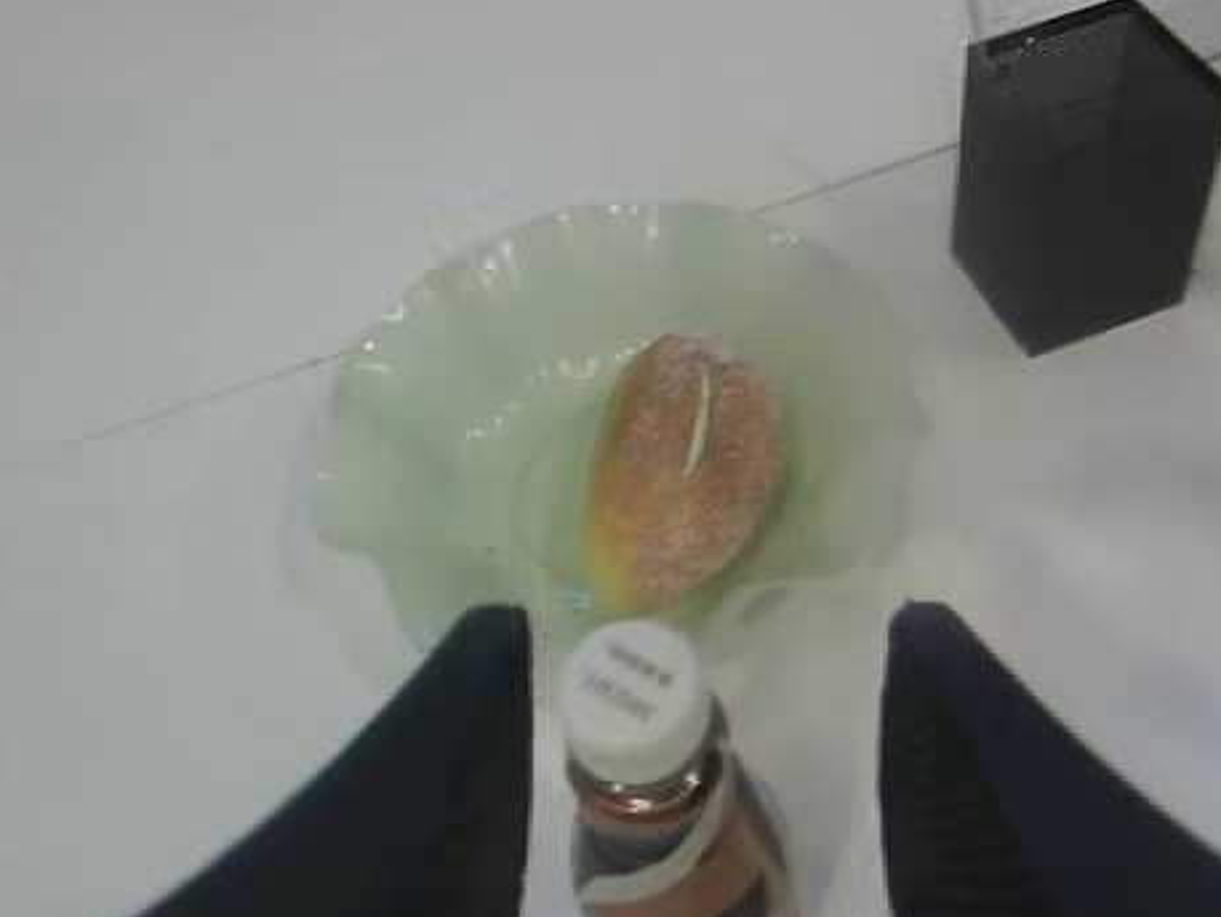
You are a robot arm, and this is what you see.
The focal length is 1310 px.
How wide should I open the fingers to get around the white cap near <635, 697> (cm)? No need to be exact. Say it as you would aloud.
Three centimetres
